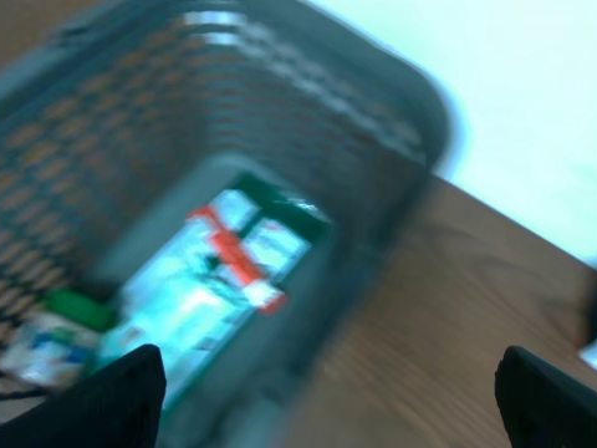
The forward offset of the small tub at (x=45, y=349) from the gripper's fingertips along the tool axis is 21 cm.
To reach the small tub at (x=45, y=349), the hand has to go left.
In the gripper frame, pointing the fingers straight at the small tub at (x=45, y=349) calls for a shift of 26 cm left and 20 cm down.
